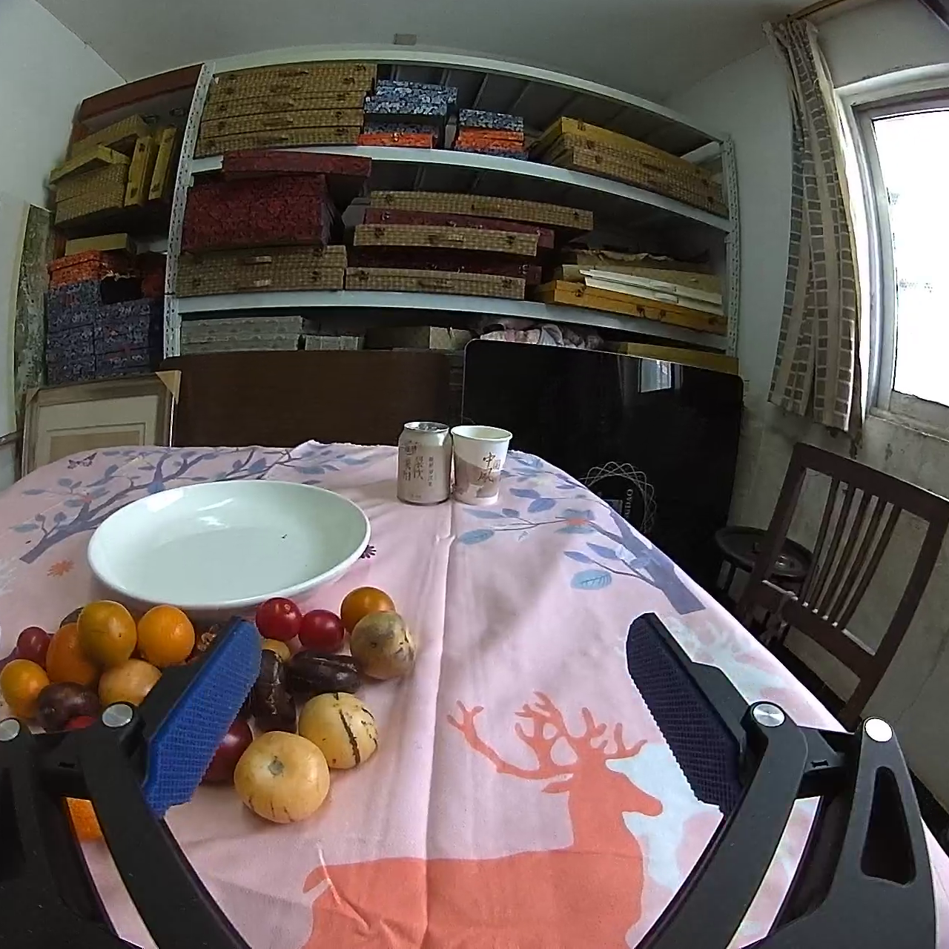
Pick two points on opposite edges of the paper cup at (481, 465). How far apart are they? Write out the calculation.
Actual span ≈ 5.7 cm
Endpoints: (454, 465), (503, 465)
Span in the image = 503 - 454 = 49 px
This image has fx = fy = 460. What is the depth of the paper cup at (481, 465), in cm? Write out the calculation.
Depth = focal length * actual span / span in the image = 460 * 5.7 / 49 = 53.5 cm
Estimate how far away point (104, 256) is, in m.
1.151
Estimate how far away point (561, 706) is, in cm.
23.8
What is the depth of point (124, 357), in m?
1.216
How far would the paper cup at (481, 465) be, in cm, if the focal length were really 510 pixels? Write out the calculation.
Depth = focal length * actual span / span in the image = 510 * 5.7 / 49 = 59.3 cm
